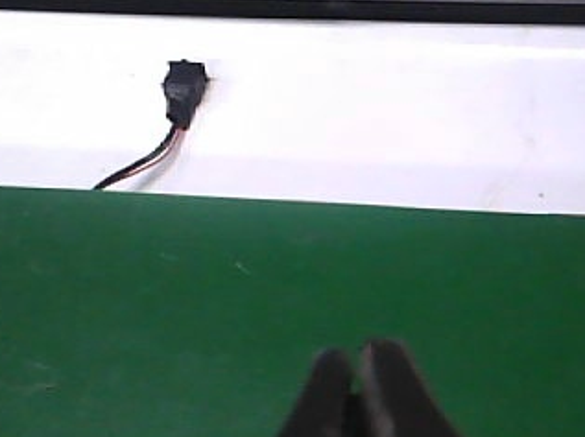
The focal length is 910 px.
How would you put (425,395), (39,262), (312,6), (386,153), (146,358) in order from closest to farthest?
(425,395) < (146,358) < (39,262) < (386,153) < (312,6)

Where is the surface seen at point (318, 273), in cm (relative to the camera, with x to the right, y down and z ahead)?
(1.0, 2.2, 35.8)

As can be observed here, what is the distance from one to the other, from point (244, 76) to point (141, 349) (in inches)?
8.39

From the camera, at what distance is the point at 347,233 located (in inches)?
14.39

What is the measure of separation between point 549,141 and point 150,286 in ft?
0.721

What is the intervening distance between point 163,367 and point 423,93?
0.224 metres

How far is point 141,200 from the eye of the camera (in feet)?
1.285

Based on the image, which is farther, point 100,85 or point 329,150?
point 100,85

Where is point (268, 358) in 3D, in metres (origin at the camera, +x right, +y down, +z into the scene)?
(-0.009, 0.052, 0.342)

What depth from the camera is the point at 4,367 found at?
1.177 feet

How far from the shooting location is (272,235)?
0.371 metres

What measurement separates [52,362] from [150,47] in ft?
0.802

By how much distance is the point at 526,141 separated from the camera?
46.2 cm

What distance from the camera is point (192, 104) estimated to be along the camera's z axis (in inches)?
19.89

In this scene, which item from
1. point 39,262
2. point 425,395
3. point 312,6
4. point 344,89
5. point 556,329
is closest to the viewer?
point 425,395

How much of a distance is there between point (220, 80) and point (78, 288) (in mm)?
187

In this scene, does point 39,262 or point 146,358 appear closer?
point 146,358

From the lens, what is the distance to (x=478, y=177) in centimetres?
45.3

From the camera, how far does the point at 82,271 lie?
1.237 ft

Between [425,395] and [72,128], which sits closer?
[425,395]

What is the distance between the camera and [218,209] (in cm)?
38.2

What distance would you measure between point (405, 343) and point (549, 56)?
0.230 metres

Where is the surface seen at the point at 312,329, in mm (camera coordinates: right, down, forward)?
(8, 42, 345)
